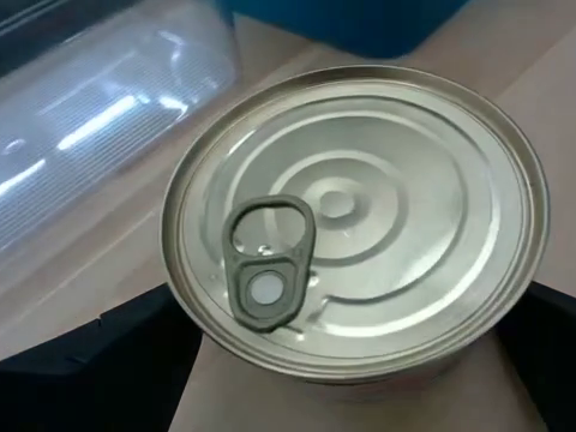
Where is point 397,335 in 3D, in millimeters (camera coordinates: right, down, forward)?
(20, 22, 71)

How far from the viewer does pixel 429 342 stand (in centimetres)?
6.8

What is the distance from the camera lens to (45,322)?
5.15 inches

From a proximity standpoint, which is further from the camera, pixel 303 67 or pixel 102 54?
pixel 102 54

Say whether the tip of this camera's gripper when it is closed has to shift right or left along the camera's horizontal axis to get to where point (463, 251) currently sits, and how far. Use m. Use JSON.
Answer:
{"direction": "right", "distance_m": 0.019}

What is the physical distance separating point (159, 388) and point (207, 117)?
12.5 centimetres

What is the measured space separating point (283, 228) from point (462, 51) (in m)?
0.142

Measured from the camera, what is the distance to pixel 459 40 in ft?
0.581

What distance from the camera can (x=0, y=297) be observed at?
0.458ft

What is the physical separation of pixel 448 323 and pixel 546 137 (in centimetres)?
10.6

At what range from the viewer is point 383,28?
16.1 cm

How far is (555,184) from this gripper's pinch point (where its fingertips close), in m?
0.081

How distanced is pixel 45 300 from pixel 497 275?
5.48 inches

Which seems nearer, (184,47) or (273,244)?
(273,244)

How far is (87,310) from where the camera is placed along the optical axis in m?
0.131

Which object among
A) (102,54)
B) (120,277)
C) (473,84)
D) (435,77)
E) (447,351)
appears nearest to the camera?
(447,351)

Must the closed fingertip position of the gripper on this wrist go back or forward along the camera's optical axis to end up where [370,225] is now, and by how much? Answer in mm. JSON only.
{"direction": "back", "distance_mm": 26}

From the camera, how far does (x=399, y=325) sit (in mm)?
72

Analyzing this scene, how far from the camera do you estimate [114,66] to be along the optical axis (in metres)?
0.214

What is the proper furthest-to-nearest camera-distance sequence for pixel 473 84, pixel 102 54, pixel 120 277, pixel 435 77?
pixel 102 54
pixel 473 84
pixel 120 277
pixel 435 77

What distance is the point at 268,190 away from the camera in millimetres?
91

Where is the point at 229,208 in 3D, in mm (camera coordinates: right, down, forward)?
(-13, -2, 91)

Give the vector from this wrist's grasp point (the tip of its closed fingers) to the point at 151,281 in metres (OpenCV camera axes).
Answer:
(-0.062, 0.002, 0.024)

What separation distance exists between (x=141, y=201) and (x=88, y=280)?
35mm

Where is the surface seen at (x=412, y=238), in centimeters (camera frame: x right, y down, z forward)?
(2.6, 0.5, 7.9)

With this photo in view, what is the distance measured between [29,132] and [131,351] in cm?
16.9

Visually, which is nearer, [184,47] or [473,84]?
[473,84]
